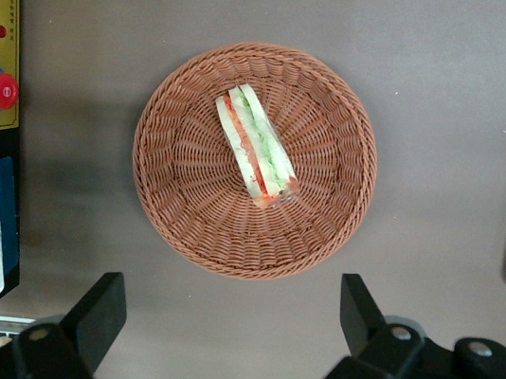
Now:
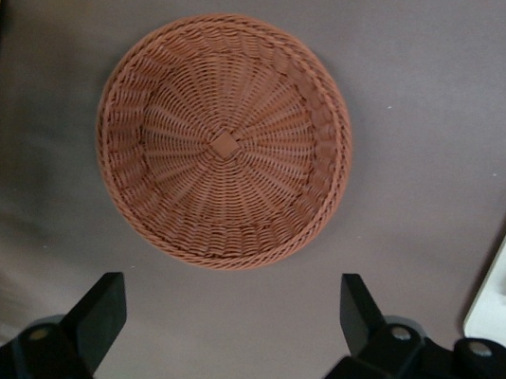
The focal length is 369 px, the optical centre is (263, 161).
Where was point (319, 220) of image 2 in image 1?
[359, 209]
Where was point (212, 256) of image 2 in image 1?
[267, 267]
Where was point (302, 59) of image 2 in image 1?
[312, 68]
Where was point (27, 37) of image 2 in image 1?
[47, 106]
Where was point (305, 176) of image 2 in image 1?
[334, 173]
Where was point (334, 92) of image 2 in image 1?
[348, 91]
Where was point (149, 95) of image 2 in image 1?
[174, 133]
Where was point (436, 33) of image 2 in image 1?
[423, 17]
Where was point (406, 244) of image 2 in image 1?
[439, 214]
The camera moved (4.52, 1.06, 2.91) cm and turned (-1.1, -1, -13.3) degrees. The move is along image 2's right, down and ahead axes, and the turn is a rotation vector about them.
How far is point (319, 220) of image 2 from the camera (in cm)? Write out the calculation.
In image 1: (359, 209)
Lens distortion: small
With the camera's turn undone = (359, 209) rotated by (1.1, 1, 13.3) degrees = (353, 224)
Disparity in x = 353 - 319 = 34 px
Pixels from centre = 353 - 263 = 90 px
Depth = (focal length * move right - pixels from centre * move ahead) / disparity = (369 * 4.52 - 90 * 2.91) / 34 = (1667.88 - 261.9) / 34 = 1405.98 / 34 = 41.4 cm
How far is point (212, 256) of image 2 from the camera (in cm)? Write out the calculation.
In image 1: (267, 267)
Lens distortion: small
With the camera's turn undone = (267, 267) rotated by (1.1, 1, 13.3) degrees = (250, 258)
Disparity in x = 250 - 212 = 38 px
Pixels from centre = 250 - 263 = -13 px
Depth = (focal length * move right - pixels from centre * move ahead) / disparity = (369 * 4.52 - (-13) * 2.91) / 38 = (1667.88 - (-37.83)) / 38 = 1705.71 / 38 = 44.9 cm
